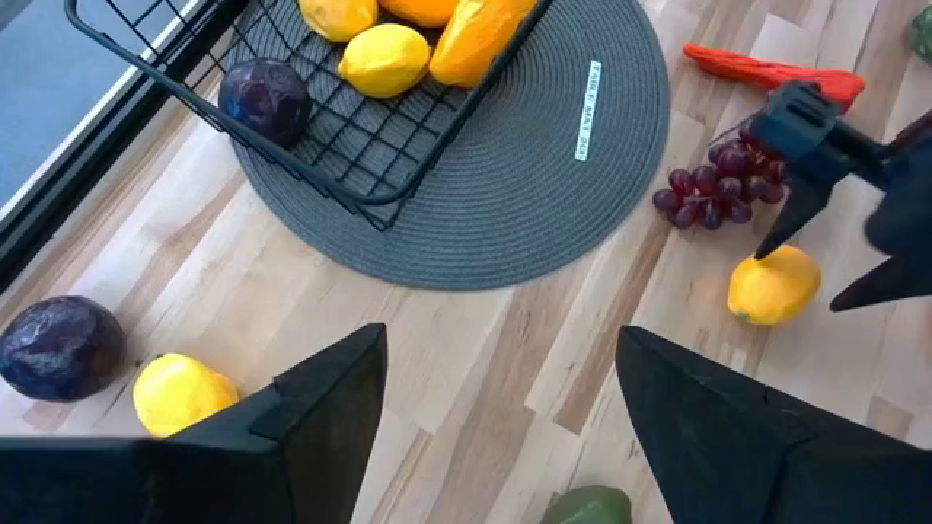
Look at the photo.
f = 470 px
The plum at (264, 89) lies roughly 297 millimetres from the fingertips.
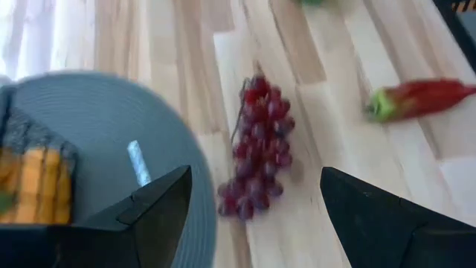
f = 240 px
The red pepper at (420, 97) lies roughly 244 millimetres from the fingertips.
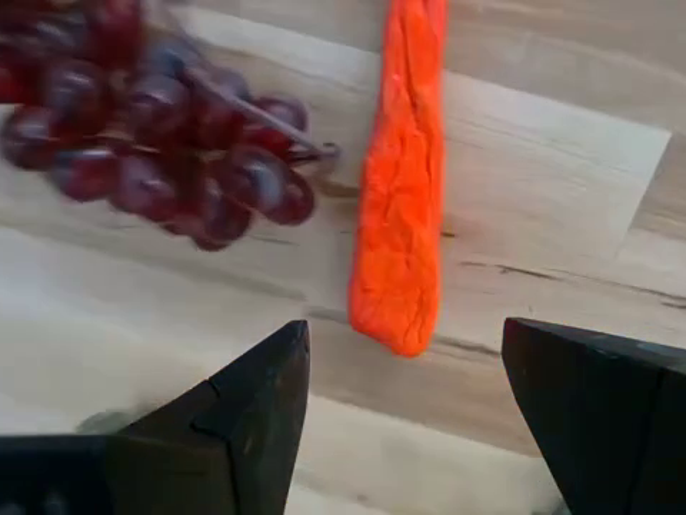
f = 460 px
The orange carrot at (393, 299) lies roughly 38 millimetres from the fingertips.
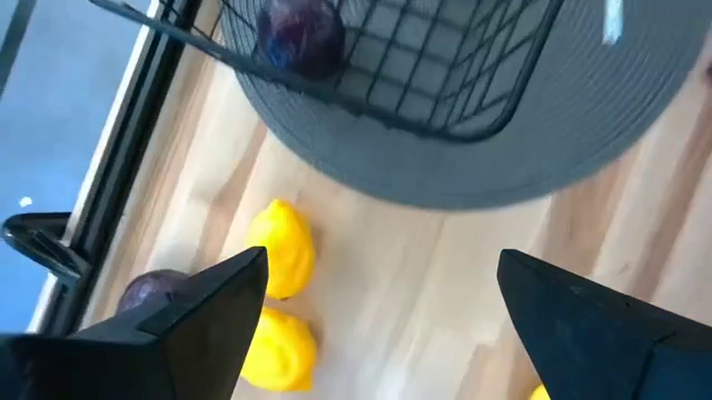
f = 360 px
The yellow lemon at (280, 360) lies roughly 174 millimetres from the fingertips.
